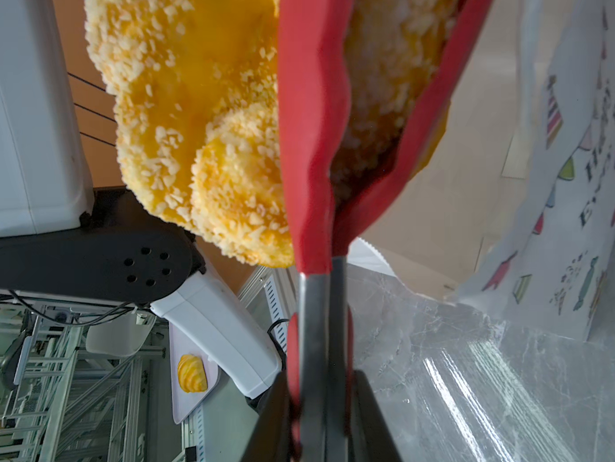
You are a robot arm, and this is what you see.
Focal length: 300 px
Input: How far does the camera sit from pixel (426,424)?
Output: Pixel (426,424) lies at roughly 36.3 centimeters from the camera.
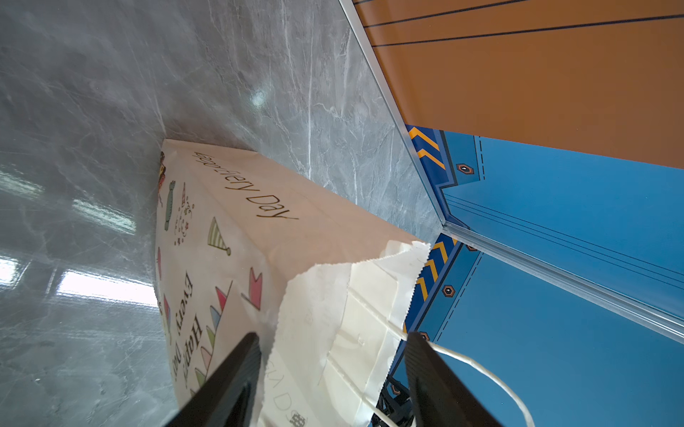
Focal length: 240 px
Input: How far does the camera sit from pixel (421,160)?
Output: Pixel (421,160) lies at roughly 69.8 centimeters from the camera.
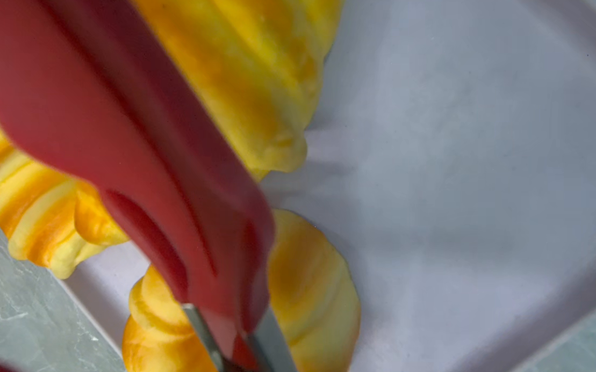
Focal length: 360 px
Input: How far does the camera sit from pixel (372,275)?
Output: Pixel (372,275) lies at roughly 15.0 centimeters from the camera.
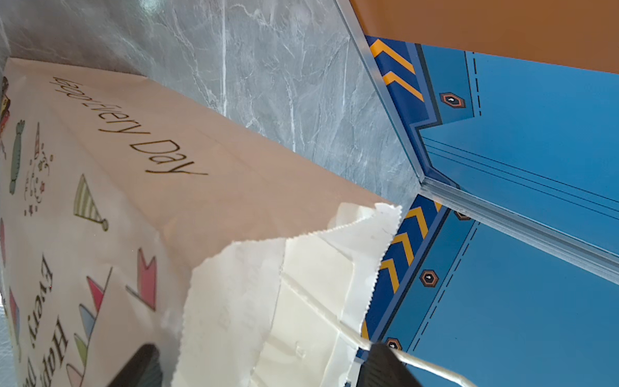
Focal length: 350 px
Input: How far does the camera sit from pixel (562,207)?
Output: Pixel (562,207) lies at roughly 77.7 centimeters from the camera.
